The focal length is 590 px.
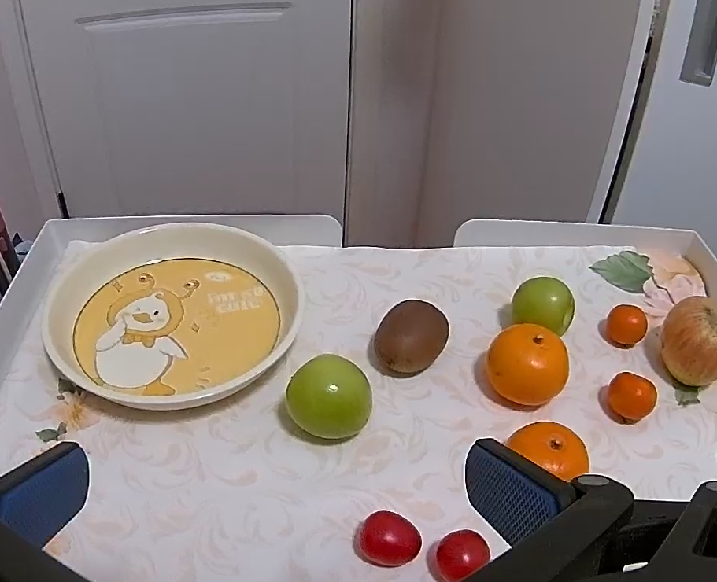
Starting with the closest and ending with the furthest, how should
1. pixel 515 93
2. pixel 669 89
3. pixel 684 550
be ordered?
pixel 684 550, pixel 669 89, pixel 515 93

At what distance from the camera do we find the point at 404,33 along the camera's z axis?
1.23 metres

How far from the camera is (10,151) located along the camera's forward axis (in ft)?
3.95

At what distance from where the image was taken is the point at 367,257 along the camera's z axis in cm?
52.3

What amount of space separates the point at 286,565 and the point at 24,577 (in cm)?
27.4

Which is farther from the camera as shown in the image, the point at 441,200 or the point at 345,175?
the point at 345,175

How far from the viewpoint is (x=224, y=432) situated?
375 millimetres

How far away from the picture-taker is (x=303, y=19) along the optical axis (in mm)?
1187

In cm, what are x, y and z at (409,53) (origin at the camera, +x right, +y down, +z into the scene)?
(12.7, -53.8, 125.9)

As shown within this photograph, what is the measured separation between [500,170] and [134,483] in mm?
754

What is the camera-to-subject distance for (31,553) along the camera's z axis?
0.216 feet

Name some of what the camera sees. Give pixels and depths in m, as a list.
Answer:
- red-yellow apple (700, 351): 0.401 m
- table (207, 493): 0.337 m
- white door (191, 5): 1.138 m
- kiwi (412, 336): 0.415 m

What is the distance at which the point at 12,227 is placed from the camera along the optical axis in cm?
124.2

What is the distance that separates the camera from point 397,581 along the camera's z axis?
304mm

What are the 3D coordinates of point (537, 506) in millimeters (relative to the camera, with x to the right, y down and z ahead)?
(37, 42, 108)

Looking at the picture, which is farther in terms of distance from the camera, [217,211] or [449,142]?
[217,211]

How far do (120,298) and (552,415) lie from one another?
0.35 metres

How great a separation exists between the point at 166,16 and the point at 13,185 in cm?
55.0
